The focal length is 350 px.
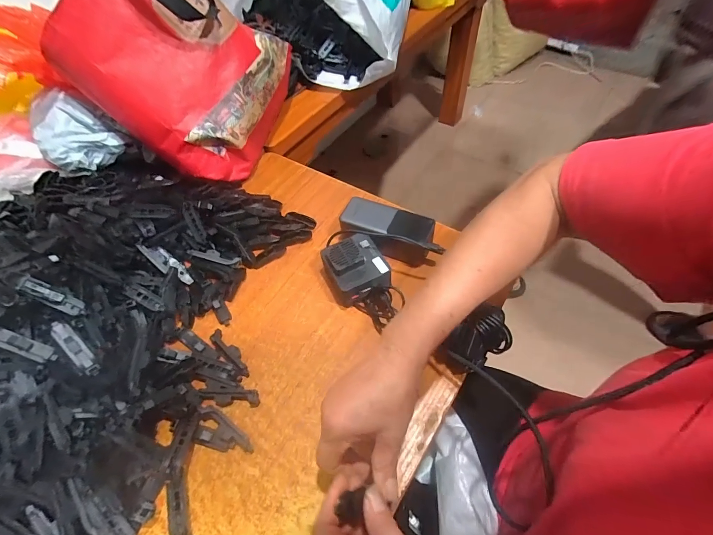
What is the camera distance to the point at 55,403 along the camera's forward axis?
1.173 ft

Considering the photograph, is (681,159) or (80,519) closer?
(681,159)

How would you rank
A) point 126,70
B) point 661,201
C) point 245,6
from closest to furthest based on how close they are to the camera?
point 661,201 → point 126,70 → point 245,6

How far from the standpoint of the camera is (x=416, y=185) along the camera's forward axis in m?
1.596

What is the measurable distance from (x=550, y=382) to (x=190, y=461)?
0.909m

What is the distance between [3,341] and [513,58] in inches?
94.15

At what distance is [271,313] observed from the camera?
0.474m

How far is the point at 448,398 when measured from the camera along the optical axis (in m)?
0.395

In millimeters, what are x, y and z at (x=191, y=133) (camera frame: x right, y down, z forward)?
(-254, -205, 535)

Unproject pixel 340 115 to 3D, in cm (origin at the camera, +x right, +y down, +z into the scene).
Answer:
(-3.8, -36.8, 84.0)

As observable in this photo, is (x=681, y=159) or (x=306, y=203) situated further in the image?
(x=306, y=203)

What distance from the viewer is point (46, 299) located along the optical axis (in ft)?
1.299

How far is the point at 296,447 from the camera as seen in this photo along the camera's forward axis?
0.379 meters

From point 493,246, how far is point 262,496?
33.7 cm

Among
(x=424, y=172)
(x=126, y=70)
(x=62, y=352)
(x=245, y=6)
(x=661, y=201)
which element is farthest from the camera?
(x=424, y=172)

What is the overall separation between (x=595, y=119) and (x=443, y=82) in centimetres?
76.7

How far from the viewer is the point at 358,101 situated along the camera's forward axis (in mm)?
850

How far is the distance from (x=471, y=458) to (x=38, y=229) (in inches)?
25.53

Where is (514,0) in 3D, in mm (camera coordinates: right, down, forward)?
(221, -372, 486)

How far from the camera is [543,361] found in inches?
38.64

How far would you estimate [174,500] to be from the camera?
34.7 cm

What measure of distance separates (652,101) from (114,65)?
2.543 ft
